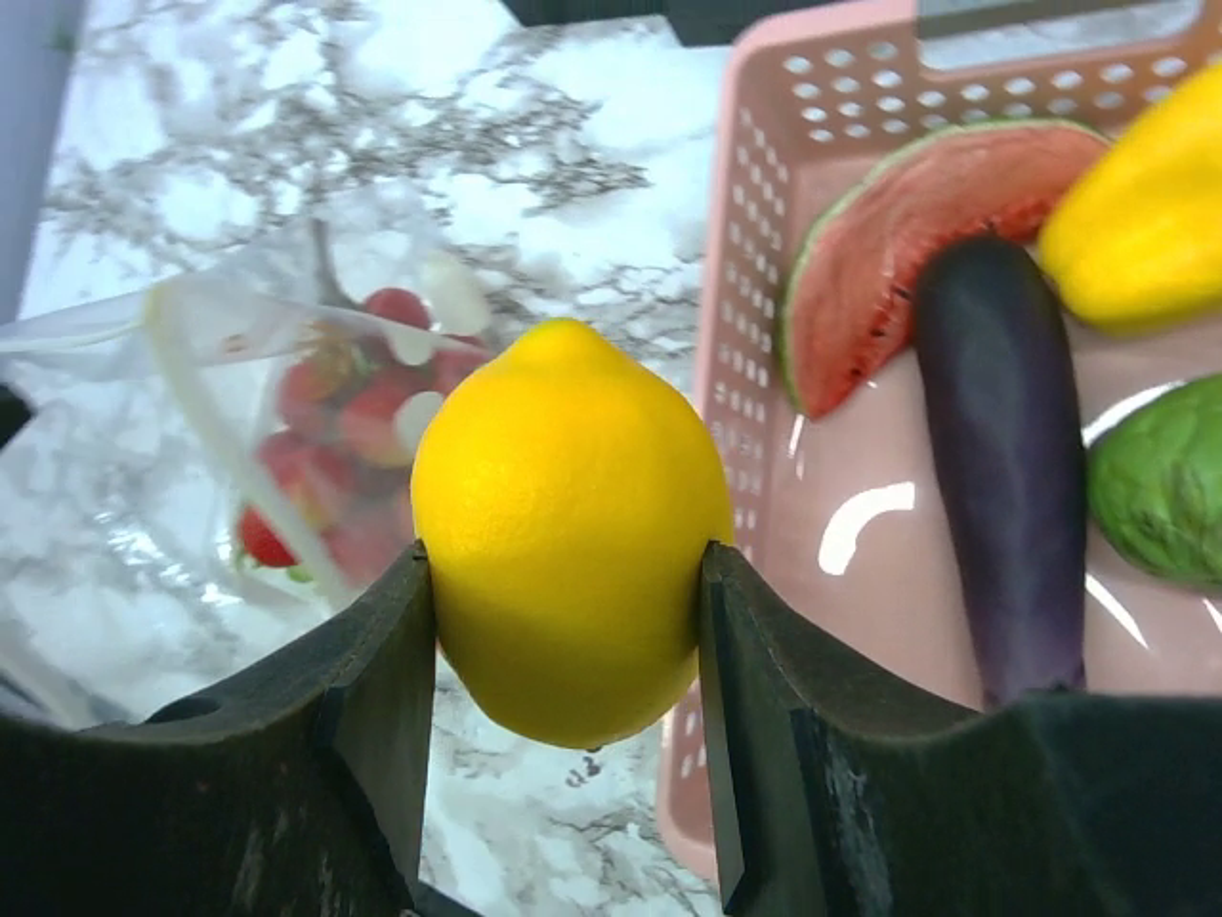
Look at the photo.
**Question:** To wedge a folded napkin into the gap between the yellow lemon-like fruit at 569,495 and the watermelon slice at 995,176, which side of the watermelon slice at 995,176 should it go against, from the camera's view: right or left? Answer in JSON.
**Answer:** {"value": "left"}

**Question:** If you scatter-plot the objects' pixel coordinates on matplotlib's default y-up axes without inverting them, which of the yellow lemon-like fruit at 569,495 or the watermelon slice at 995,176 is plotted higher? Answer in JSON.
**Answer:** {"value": "the yellow lemon-like fruit"}

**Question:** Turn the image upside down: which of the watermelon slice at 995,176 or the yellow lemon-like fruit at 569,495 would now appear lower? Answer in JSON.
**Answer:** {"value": "the watermelon slice"}

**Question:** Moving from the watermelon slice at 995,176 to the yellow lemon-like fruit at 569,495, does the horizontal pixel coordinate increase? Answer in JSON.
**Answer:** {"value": "no"}

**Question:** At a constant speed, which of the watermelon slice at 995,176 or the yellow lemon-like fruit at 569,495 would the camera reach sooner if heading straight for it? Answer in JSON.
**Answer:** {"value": "the yellow lemon-like fruit"}

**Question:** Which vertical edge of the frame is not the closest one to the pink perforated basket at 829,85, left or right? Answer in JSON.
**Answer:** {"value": "left"}

